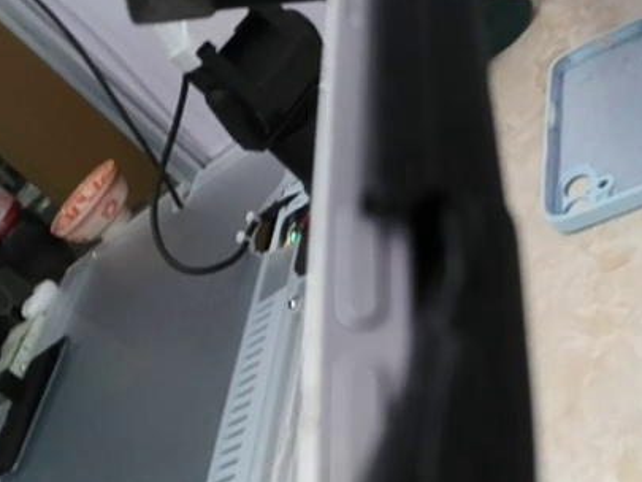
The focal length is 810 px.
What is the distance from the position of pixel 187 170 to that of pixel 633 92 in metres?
0.563

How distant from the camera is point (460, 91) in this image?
0.219ft

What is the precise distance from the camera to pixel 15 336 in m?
0.968

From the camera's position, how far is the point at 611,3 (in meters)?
0.515

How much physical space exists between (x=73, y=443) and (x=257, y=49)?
36.6 centimetres

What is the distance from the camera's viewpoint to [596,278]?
1.195 ft

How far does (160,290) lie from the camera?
741mm

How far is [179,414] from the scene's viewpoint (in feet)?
1.836

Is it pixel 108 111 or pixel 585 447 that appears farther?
pixel 108 111

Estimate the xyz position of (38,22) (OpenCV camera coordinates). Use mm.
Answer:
(-289, -220, 787)

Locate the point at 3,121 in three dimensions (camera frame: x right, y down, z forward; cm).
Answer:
(-68.2, -25.3, 167.3)

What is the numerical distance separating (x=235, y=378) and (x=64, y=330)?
402 mm

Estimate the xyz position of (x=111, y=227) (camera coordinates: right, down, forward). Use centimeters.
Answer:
(-25.1, -1.5, 95.7)

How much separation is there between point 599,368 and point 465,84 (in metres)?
0.290

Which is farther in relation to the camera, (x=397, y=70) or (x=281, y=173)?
(x=281, y=173)

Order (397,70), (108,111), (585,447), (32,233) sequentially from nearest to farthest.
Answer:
(397,70) → (585,447) → (108,111) → (32,233)

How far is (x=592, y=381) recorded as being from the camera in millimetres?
328

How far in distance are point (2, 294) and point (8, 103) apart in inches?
81.89

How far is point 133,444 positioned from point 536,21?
1.411 ft

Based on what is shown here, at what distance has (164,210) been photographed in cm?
89.3

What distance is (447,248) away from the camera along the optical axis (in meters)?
0.056

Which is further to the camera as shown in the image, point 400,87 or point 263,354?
point 263,354

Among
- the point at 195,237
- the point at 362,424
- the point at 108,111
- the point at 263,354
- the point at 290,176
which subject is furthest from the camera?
the point at 108,111
